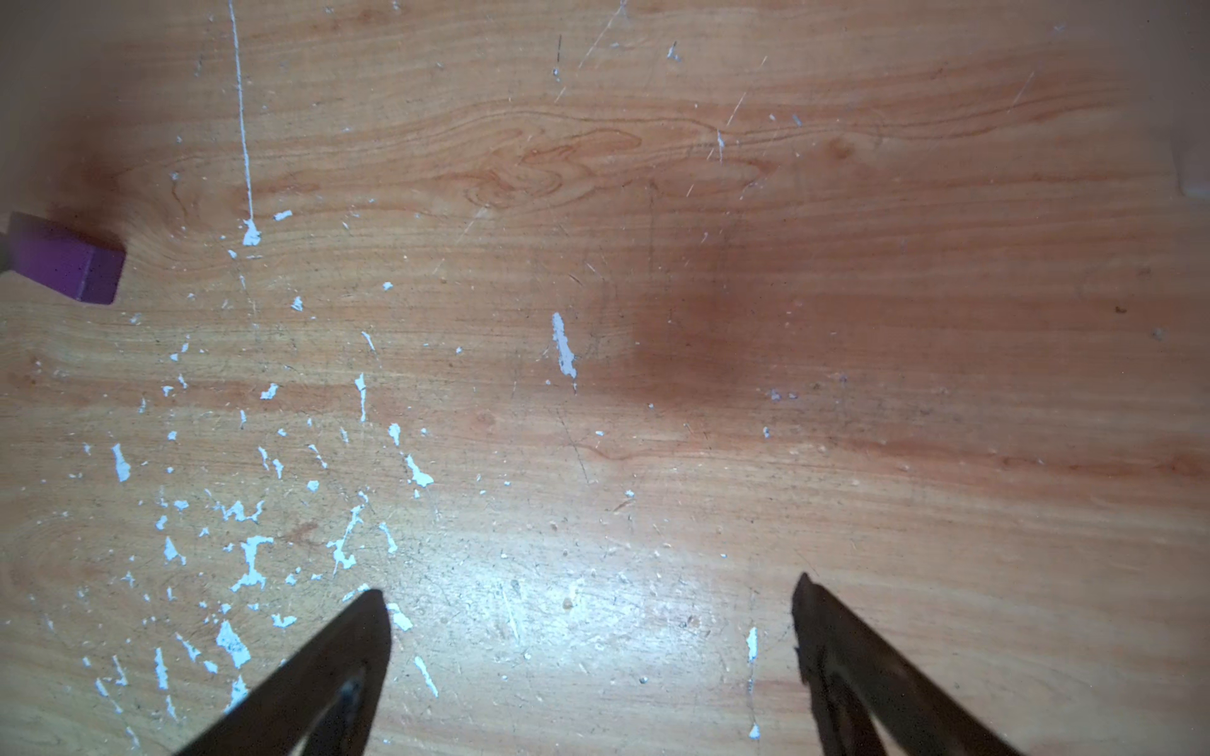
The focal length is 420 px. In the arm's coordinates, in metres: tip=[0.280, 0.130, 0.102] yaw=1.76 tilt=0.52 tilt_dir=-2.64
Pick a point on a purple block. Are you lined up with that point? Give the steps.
Purple block: pixel (90, 269)
Where the gripper would land: (631, 501)
Error right in the image ≈ -0.292 m
Error up in the image ≈ 0.102 m
Image right, in the arm's axes = (cos(yaw), sin(yaw)) = (cos(1.76), sin(1.76)) = (-0.188, 0.982)
Image up, in the arm's axes = (-sin(yaw), cos(yaw)) = (-0.982, -0.188)
Move = error right * image right + error up * image up = -0.292 * (-0.188, 0.982) + 0.102 * (-0.982, -0.188) = (-0.045, -0.306) m
Goal = tip + move = (0.280, 0.130) + (-0.045, -0.306) = (0.235, -0.176) m
Distance to move = sqrt((-0.045)^2 + (-0.306)^2) = 0.309 m
Lined up (within 0.02 m)? 0.309 >= 0.02, so no
